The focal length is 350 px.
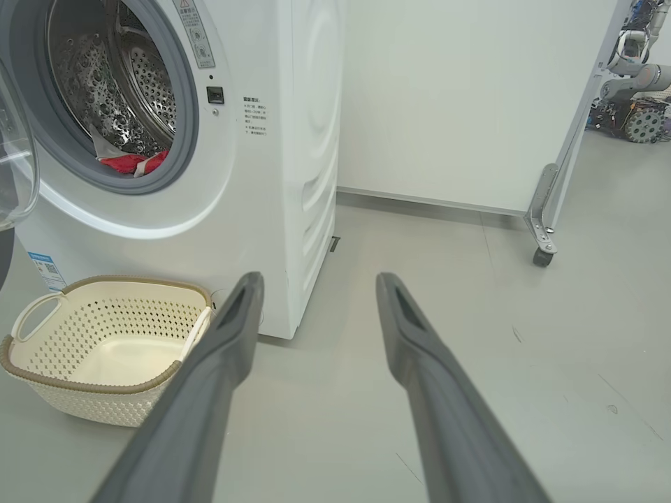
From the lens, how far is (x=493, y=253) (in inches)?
40.04

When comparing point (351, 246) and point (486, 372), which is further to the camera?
point (351, 246)

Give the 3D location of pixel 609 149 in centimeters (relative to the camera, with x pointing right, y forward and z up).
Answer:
(137.4, 186.4, 50.9)

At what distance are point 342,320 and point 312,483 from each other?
0.34 m

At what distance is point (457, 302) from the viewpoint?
844 millimetres

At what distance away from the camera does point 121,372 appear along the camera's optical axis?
599 millimetres

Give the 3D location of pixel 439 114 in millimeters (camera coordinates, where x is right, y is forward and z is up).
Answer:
(267, 950, 352)

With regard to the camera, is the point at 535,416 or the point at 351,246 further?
the point at 351,246

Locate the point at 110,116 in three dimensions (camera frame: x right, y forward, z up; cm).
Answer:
(-39.2, 58.6, 23.7)

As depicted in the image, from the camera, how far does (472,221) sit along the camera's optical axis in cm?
117.2

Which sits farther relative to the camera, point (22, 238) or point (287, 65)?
point (22, 238)

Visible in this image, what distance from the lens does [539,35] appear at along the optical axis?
824 mm

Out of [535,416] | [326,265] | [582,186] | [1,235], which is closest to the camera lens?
[1,235]

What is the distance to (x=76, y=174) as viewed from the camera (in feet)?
1.83

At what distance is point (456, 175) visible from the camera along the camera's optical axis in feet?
3.39

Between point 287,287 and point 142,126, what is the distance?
1.290 feet

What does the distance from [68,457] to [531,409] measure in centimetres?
77.7

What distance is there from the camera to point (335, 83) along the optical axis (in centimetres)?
74.5

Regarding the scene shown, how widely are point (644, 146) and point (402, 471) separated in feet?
7.42

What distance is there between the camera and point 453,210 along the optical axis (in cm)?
122.4

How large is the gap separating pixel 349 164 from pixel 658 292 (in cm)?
86.8

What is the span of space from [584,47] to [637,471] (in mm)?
845

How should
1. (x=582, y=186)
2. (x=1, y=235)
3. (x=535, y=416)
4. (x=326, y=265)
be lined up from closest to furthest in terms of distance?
(x=1, y=235)
(x=535, y=416)
(x=326, y=265)
(x=582, y=186)
